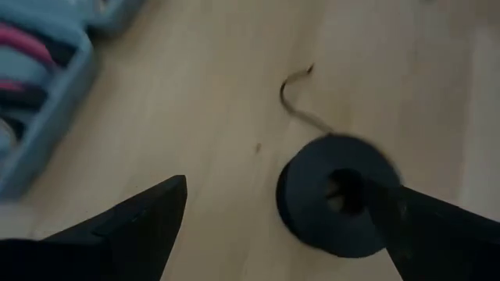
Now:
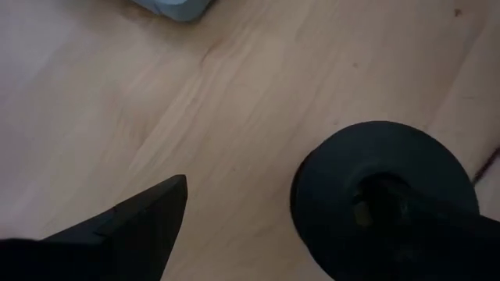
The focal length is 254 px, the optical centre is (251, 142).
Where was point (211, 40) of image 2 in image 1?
[39, 212]
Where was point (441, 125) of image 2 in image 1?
[257, 253]
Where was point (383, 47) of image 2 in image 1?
[203, 188]
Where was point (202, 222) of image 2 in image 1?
out of view
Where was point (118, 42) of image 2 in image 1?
out of view
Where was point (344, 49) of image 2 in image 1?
hidden
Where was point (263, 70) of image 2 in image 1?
hidden
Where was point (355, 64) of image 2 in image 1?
hidden
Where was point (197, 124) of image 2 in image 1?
out of view
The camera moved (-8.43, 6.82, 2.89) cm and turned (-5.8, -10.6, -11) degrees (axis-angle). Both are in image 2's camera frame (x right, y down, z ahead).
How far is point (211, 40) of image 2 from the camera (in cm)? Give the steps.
Match in image 1: (39, 212)
Lens distortion: small
Without the rotation = (39, 212) rotated by (5.8, 10.6, 11) degrees = (105, 147)
Shift in y = 147 - 40 = 107 px
Pixels from centre = 147 - 142 = 5 px
Depth = (focal length * move down - pixels from centre * move ahead) / shift = (254 * 6.82 - 5 * 2.89) / 107 = (1732.28 - 14.45) / 107 = 1717.83 / 107 = 16.1 cm
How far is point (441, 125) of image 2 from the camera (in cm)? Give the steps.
Match in image 1: (257, 253)
Lens distortion: small
Without the rotation = (257, 253) rotated by (5.8, 10.6, 11) degrees = (285, 229)
Shift in x = 285 - 441 = -156 px
Pixels from centre = 285 - 251 = 34 px
Depth = (focal length * move right - pixels from centre * move ahead) / shift = (254 * (-8.43) - 34 * 2.89) / (-156) = (-2141.22 - 98.26) / (-156) = -2239.48 / (-156) = 14.4 cm
